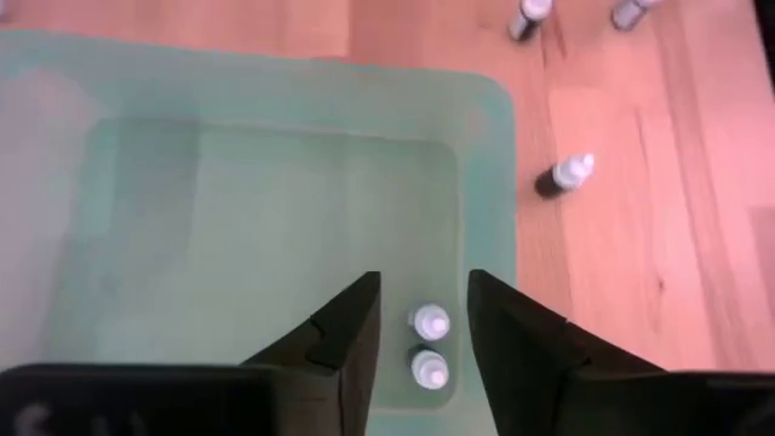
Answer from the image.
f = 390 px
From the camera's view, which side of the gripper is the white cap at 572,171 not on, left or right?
left

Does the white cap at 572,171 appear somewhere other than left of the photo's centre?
yes

